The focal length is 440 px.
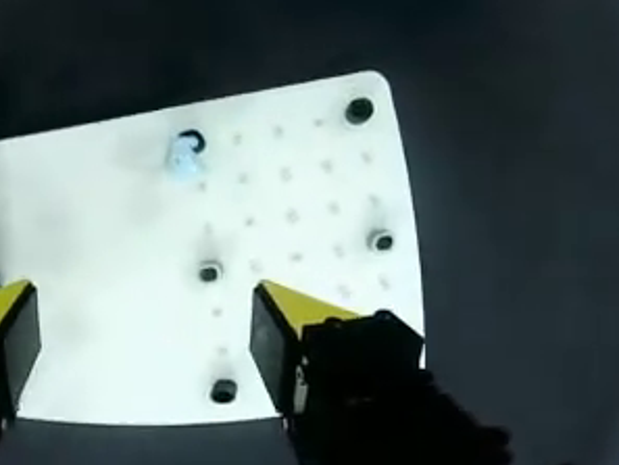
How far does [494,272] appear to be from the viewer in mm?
224

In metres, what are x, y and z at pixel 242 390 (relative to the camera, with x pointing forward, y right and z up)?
(0.209, -0.028, -0.079)

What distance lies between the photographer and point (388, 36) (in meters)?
0.212

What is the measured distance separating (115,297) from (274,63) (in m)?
0.139

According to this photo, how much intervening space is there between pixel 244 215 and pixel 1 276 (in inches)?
5.25

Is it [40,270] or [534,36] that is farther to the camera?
[534,36]

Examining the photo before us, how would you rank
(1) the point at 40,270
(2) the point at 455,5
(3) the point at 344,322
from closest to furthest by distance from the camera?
(3) the point at 344,322, (1) the point at 40,270, (2) the point at 455,5

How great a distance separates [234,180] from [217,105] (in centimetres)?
3.7

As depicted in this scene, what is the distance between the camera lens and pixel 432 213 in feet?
0.715

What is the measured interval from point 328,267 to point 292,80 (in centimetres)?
9.2

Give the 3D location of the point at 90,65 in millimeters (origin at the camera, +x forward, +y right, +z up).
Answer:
(196, -112, 86)

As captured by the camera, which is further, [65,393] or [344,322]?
[65,393]

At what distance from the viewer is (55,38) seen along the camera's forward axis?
193 mm

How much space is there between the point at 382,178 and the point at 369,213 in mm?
18

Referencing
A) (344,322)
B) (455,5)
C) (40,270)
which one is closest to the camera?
(344,322)

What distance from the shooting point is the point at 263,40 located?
0.205 meters

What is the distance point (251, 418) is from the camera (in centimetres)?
21.1

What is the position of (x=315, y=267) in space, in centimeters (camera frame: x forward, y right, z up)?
(20.9, 0.3, -1.7)

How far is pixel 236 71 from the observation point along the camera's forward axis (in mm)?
205

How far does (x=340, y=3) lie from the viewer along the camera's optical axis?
208mm

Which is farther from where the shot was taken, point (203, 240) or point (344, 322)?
point (203, 240)

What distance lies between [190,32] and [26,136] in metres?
0.104

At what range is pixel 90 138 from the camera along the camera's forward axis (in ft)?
0.637
